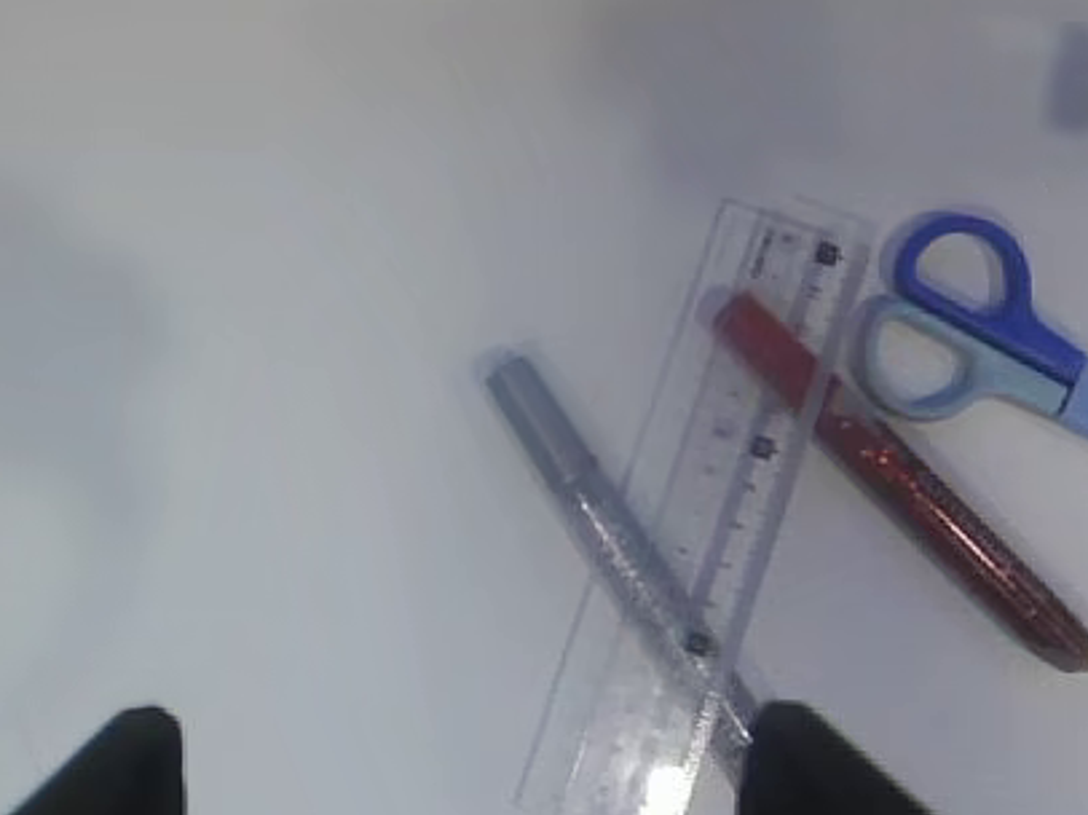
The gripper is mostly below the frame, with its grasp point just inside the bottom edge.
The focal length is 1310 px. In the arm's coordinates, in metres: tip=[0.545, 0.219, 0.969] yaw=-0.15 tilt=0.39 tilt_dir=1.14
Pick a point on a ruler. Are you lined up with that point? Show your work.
Ruler: pixel (631, 719)
Where the gripper would land: (355, 588)
Offset right in the image ≈ 0.069 m
Offset up in the image ≈ -0.032 m
Image right, in the arm's axes = (cos(yaw), sin(yaw)) = (cos(-0.15), sin(-0.15)) = (0.989, -0.149)
Image up, in the arm's axes = (-sin(yaw), cos(yaw)) = (0.149, 0.989)
Move = offset right × image right + offset up × image up = 0.069 × (0.989, -0.149) + (-0.032) × (0.149, 0.989) = (0.063, -0.042) m
Goal = tip + move = (0.545, 0.219) + (0.063, -0.042) = (0.608, 0.177) m
Length of the move = √(0.063² + (-0.042)²) = 0.076 m
Lined up (within 0.02 m)? 0.076 ≥ 0.02, so no
